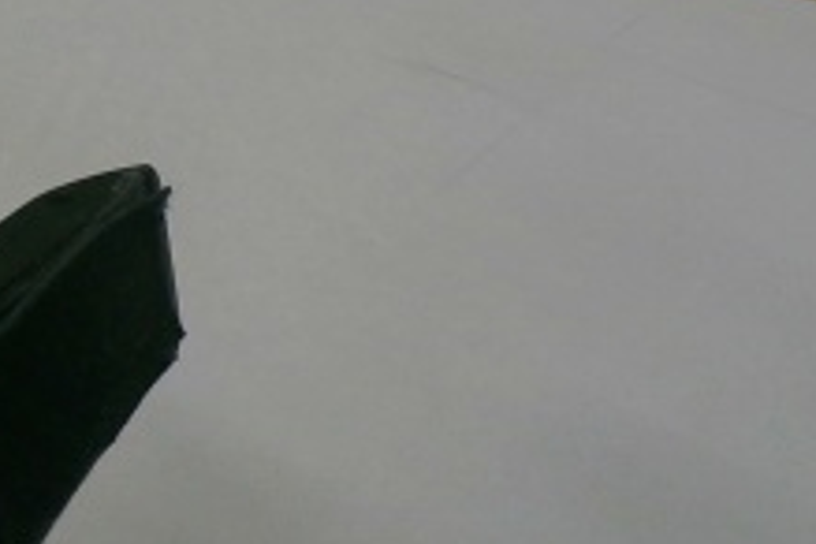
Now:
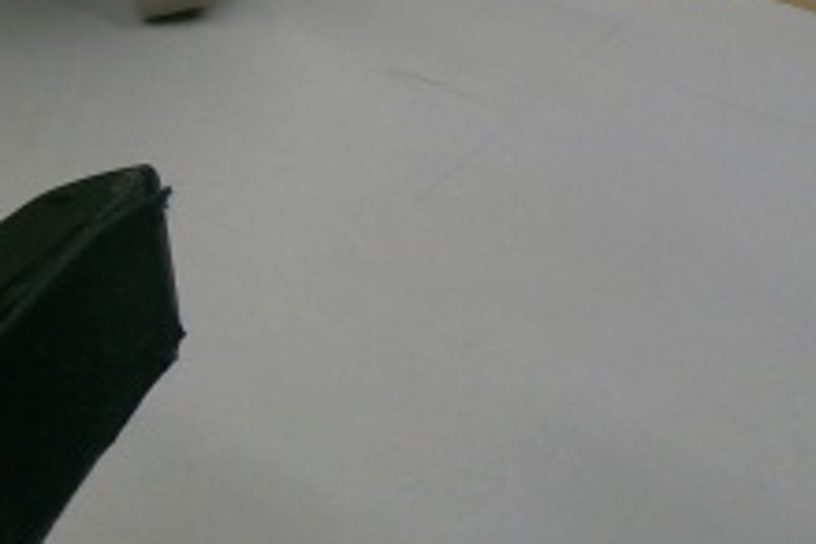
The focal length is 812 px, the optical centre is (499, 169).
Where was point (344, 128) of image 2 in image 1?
[359, 120]
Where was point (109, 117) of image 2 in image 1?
[126, 107]
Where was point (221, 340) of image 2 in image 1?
[236, 335]
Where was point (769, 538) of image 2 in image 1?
[785, 536]
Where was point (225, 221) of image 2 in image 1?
[241, 212]
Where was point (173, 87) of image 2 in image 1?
[188, 77]
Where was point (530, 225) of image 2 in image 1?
[546, 219]
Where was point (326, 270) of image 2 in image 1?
[341, 262]
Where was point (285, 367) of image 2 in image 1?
[300, 358]
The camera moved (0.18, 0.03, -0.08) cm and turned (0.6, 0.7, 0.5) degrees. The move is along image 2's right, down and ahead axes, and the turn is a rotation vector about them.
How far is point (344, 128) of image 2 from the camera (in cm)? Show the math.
Match in image 1: (359, 120)
Lens distortion: small
With the camera's turn undone = (359, 120) rotated by (-0.6, -0.7, -0.5) degrees = (348, 130)
Shift in x = 348 − 344 = 4 px, too small to triangulate
Estimated depth ≈ 26.7 cm
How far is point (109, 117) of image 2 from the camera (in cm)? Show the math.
Match in image 1: (126, 107)
Lens distortion: small
With the camera's turn undone = (126, 107) rotated by (-0.6, -0.7, -0.5) degrees = (114, 119)
Shift in x = 114 − 109 = 5 px, too small to triangulate
Estimated depth ≈ 25.4 cm
